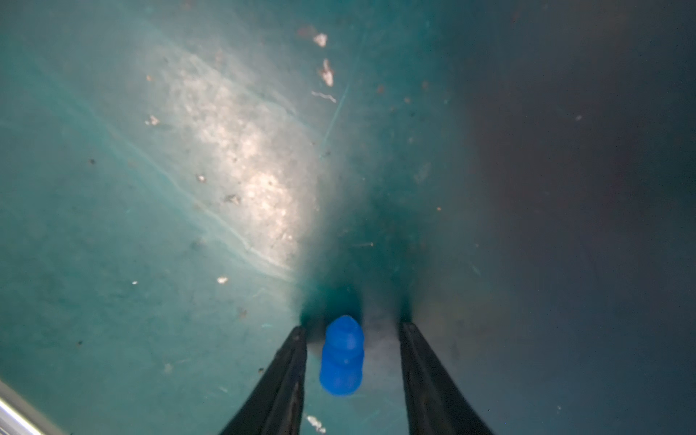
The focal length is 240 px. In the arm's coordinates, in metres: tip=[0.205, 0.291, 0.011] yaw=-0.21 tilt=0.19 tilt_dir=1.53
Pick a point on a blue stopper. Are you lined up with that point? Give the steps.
Blue stopper: pixel (344, 349)
Spot straight below the gripper: (349, 342)
Gap right in the picture ≈ -0.002 m
Gap up in the picture ≈ 0.006 m (as if seen from straight overhead; perspective puts the point's pixel below the landing spot)
Picture right, in the arm's axes = (cos(yaw), sin(yaw)) = (cos(-0.21), sin(-0.21)) = (0.978, -0.208)
Picture up, in the arm's axes = (-sin(yaw), cos(yaw)) = (0.208, 0.978)
Move = gap right · picture right + gap up · picture up = -0.002 · (0.978, -0.208) + 0.006 · (0.208, 0.978) = (-0.001, 0.006) m
Target = tip + move = (0.205, 0.291) + (-0.001, 0.006) = (0.204, 0.297) m
Length of the move = √((-0.001)² + 0.006²) = 0.006 m
Lined up (within 0.02 m)? 0.006 < 0.02, so yes
